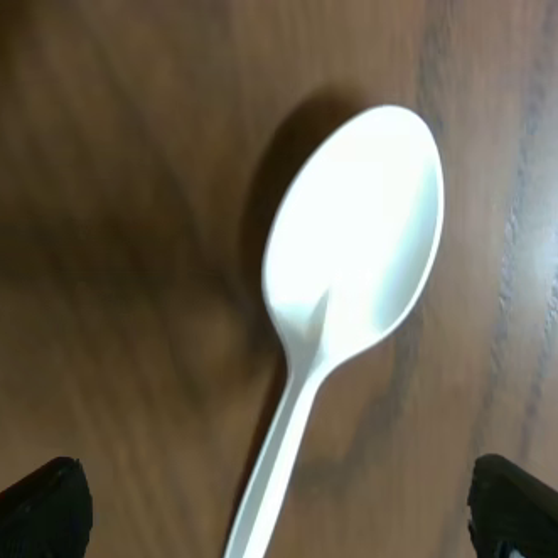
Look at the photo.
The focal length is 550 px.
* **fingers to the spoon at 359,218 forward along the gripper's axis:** 5.1 centimeters.
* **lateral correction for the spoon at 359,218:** Right.
